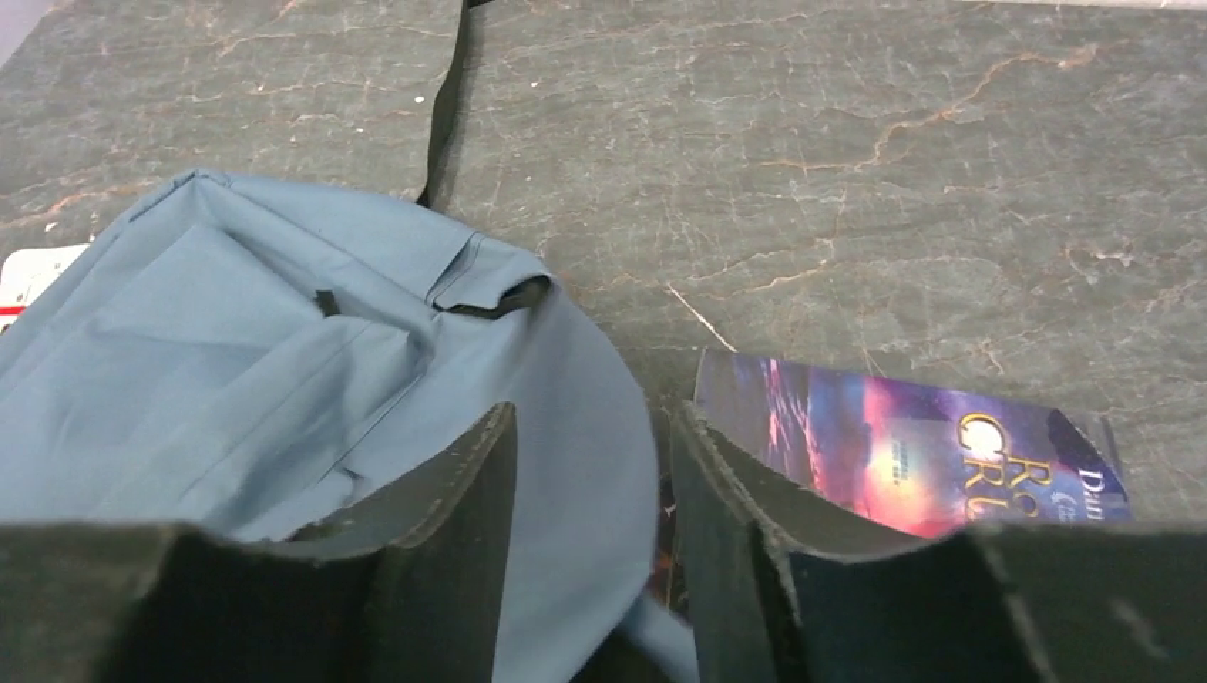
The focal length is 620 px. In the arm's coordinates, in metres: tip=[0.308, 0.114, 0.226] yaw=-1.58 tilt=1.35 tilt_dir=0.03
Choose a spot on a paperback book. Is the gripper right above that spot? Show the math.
Paperback book: at (911, 443)
Going straight down, the gripper lands at: (640, 520)
Offset right in the picture ≈ 0.137 m
Offset up in the picture ≈ 0.042 m
Picture right, in the arm's axes = (cos(yaw), sin(yaw)) = (cos(-1.58), sin(-1.58)) = (-0.009, -1.000)
Picture up, in the arm's axes = (-sin(yaw), cos(yaw)) = (1.000, -0.009)
Move = offset right · picture right + offset up · picture up = 0.137 · (-0.009, -1.000) + 0.042 · (1.000, -0.009) = (0.041, -0.137) m
Goal = tip + move = (0.308, 0.114) + (0.041, -0.137) = (0.349, -0.023) m
Length of the move = √(0.041² + (-0.137)²) = 0.143 m
Lined up (within 0.02 m)? 0.143 ≥ 0.02, so no
